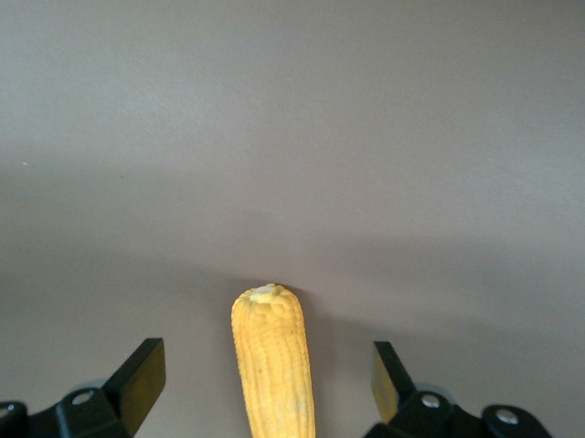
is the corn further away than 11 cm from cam Yes
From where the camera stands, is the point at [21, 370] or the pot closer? Not visible
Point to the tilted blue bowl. Not visible
